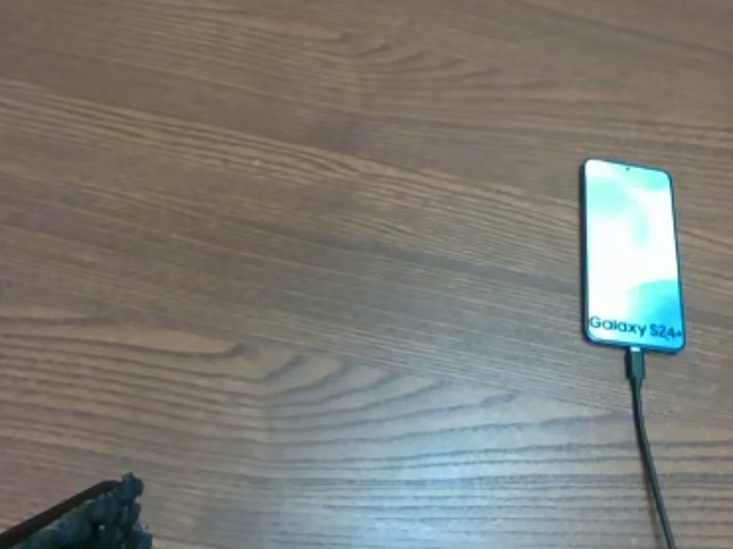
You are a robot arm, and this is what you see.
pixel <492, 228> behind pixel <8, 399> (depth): 7.2 cm.
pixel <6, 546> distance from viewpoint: 7.7 cm.
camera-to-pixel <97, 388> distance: 40.9 cm.
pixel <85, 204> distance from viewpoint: 46.3 cm.
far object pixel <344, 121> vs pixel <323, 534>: Pixel <344, 121>.
